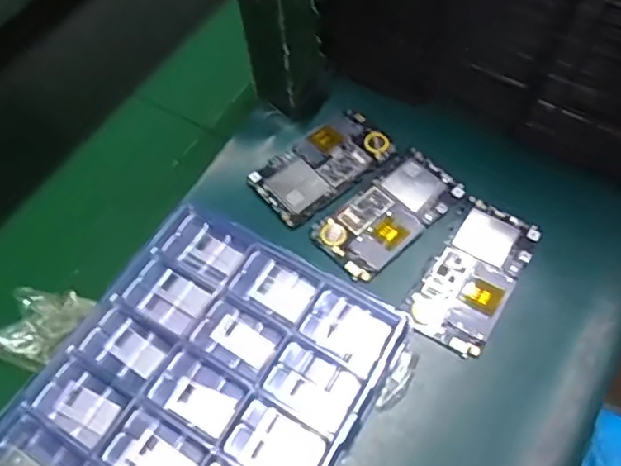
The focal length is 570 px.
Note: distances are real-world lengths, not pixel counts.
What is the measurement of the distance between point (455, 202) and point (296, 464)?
0.805 ft

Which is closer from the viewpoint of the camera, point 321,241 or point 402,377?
point 402,377

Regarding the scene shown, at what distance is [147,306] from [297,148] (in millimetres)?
192

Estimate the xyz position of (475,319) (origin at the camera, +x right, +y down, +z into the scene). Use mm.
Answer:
(123, 64, 430)

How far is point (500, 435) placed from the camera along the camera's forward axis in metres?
0.39

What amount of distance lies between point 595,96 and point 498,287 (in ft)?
0.52

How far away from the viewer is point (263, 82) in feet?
1.64

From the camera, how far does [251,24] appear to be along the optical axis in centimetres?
44.8

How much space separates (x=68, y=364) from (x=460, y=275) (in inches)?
11.69

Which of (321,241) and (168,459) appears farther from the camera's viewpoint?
(321,241)

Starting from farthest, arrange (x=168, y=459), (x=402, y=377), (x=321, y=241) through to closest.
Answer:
(x=321, y=241) > (x=402, y=377) > (x=168, y=459)

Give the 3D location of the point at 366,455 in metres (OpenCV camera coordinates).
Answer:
(0.038, 0.151, 0.389)

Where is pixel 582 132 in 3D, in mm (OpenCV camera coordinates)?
(215, -79, 456)

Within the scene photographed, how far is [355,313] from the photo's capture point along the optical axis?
0.43 meters

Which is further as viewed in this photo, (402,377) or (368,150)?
(368,150)

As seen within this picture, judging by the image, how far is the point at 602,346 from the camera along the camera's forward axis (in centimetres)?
41.7

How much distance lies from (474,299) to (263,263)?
0.536 feet

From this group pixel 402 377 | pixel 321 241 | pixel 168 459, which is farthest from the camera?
pixel 321 241

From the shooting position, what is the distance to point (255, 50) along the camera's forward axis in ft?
1.55

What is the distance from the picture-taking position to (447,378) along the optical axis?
412 millimetres

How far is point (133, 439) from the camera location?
0.38 m

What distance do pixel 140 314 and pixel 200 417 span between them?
0.298 feet

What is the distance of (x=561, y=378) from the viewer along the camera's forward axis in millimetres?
405
